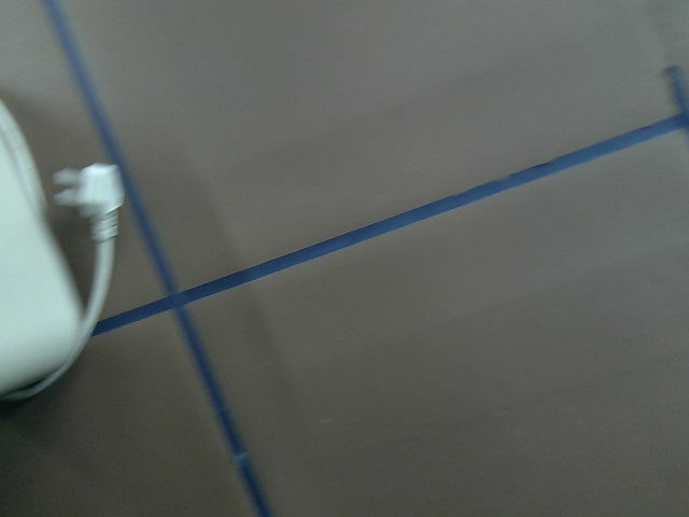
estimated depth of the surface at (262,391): 0.376 metres
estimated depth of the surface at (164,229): 0.376 metres
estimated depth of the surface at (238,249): 0.371 metres
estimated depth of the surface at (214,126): 0.367 metres
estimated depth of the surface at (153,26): 0.369 metres
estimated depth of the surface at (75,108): 0.377 metres
